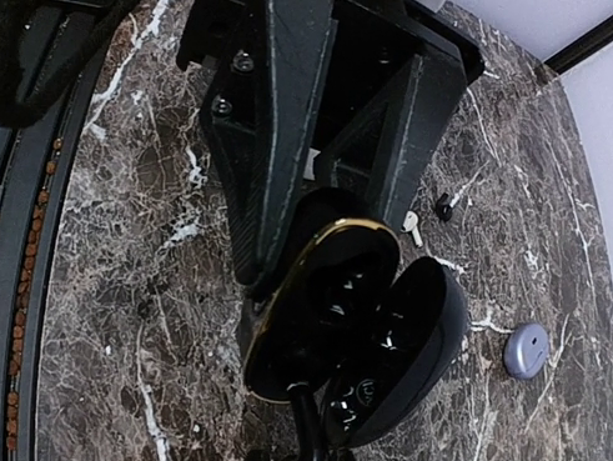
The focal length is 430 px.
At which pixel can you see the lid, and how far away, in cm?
(416, 331), 8.3 cm

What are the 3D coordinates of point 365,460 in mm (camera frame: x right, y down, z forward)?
(43, 166, 277)

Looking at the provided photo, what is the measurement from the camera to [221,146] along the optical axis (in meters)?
0.129

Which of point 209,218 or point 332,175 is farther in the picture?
point 209,218

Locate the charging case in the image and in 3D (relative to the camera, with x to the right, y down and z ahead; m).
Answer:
[325, 302], at (0.004, 0.015, 0.090)

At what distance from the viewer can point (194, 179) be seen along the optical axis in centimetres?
28.6

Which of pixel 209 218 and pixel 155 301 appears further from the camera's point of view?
pixel 209 218

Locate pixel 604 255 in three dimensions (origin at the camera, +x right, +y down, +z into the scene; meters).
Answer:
(0.463, 0.033, 0.552)

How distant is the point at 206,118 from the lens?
0.137 m

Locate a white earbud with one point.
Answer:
(411, 228)

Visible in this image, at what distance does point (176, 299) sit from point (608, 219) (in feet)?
2.215

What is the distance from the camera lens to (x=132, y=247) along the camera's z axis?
25.2 cm

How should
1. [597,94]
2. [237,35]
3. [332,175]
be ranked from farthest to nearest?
[597,94]
[332,175]
[237,35]

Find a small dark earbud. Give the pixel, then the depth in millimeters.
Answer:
[445,206], 379 millimeters

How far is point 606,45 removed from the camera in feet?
2.021

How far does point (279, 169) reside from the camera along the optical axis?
9.5cm

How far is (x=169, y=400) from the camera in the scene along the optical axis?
0.764 feet

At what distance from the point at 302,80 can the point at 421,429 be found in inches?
11.76

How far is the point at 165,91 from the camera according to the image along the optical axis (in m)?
0.296

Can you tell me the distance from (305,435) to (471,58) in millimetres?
136

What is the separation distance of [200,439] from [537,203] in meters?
0.465
